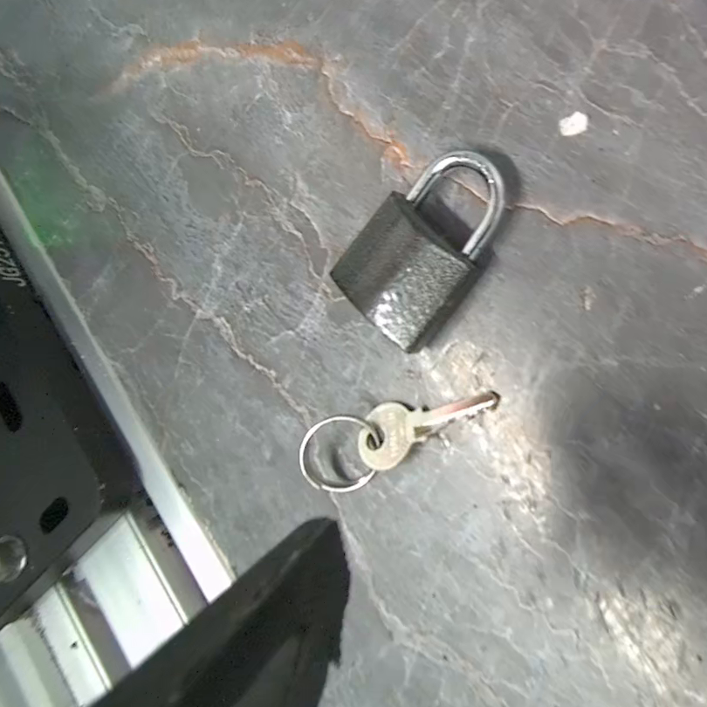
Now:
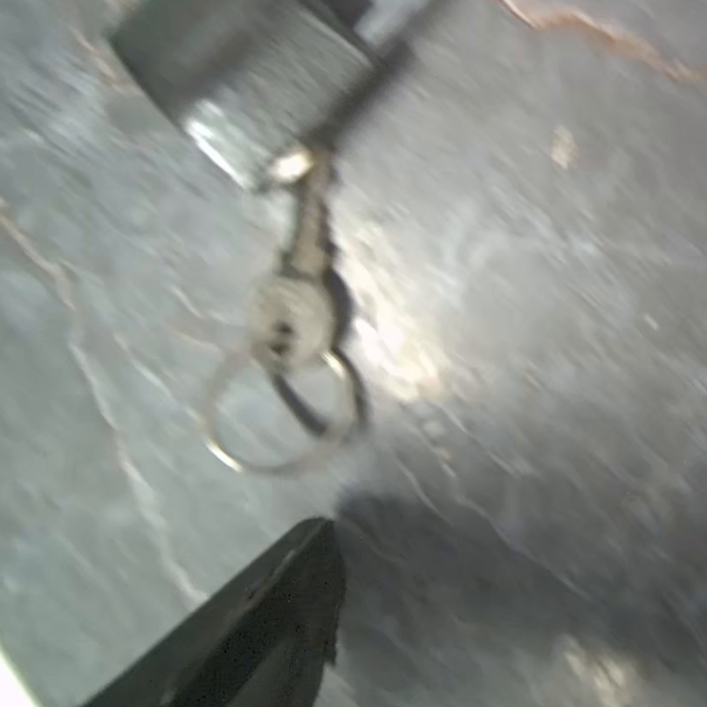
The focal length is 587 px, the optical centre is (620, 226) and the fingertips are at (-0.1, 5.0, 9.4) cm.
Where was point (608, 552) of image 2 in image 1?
[647, 572]
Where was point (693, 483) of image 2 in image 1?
[699, 519]
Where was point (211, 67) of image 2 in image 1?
[381, 282]
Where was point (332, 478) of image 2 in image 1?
[465, 531]
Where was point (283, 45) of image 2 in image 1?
[419, 266]
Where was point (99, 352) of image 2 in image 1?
[328, 459]
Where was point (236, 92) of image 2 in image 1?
[397, 296]
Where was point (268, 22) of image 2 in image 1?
[410, 253]
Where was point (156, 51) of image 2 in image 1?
[352, 276]
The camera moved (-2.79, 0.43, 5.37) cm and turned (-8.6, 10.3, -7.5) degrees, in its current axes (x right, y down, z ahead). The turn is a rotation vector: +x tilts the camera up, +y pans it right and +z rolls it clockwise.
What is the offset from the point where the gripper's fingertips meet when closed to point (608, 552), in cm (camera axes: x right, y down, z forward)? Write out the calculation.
Match in image 1: (647, 572)
Lens distortion: small
Without the rotation = (647, 572) rotated by (8.6, -10.3, 7.5) degrees = (506, 460)
Parallax in x = 506 − 608 = -102 px
Pixels from centre = 506 − 620 = -114 px
Depth = (focal length × move right − pixels from centre × move ahead) / parallax = (587 × (-2.79) − (-114) × 5.37) / (-102) = (-1637.73 − (-612.18)) / (-102) = -1025.55 / (-102) = 10.1 cm
Right of the camera ≈ -0.2 cm
Down from the camera ≈ 5.3 cm
Offset = (right, down, depth) − fingertips = (-0.2, 5.3, 10.1) − (-0.1, 5.0, 9.4) = (-0.1, 0.3, 0.7) cm
Would closing now pinch that exact spot? maybe
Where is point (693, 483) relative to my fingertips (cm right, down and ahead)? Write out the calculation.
Match in image 1: (699, 519)
Lens distortion: small
Without the rotation = (699, 519) rotated by (8.6, -10.3, 7.5) degrees = (561, 416)
Parallax in x = 561 − 693 = -132 px
Pixels from centre = 561 − 620 = -59 px
Depth = (focal length × move right − pixels from centre × move ahead) / parallax = (587 × (-2.79) − (-59) × 5.37) / (-132) = (-1637.73 − (-316.83)) / (-132) = -1320.9 / (-132) = 10.0 cm
Right of the camera ≈ 1.2 cm
Down from the camera ≈ 4.1 cm
Offset = (right, down, depth) − fingertips = (1.2, 4.1, 10.0) − (-0.1, 5.0, 9.4) = (1.3, -0.9, 0.6) cm
Would closing now pinch that exact spot? maybe
